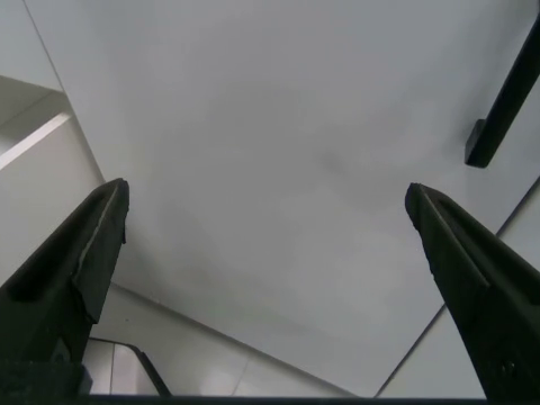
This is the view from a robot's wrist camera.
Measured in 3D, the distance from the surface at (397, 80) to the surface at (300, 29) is 6.5 centimeters.
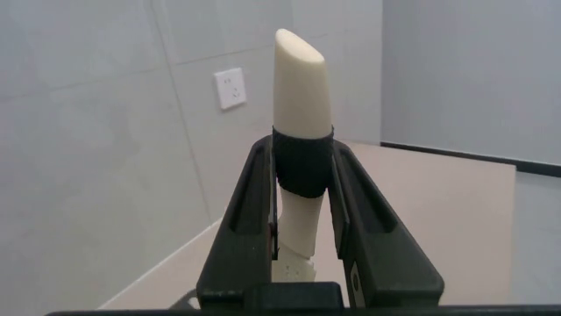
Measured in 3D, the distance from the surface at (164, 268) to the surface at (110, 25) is 45.8 centimeters.
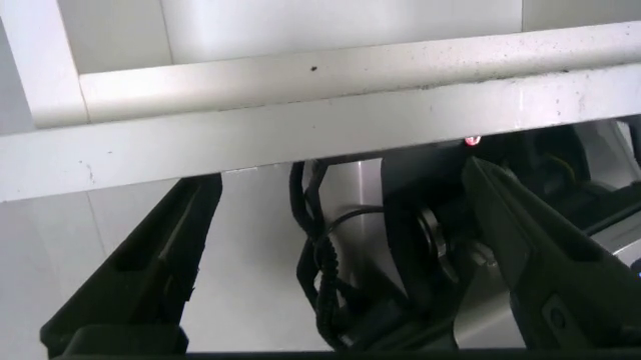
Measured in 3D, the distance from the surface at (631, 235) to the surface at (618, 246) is 1.8 centimeters.
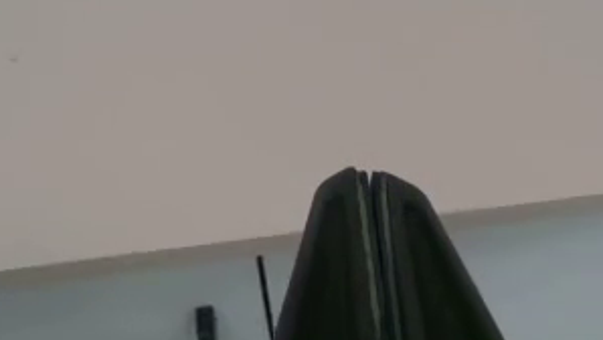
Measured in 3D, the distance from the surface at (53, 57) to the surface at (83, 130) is 6.6 centimeters.
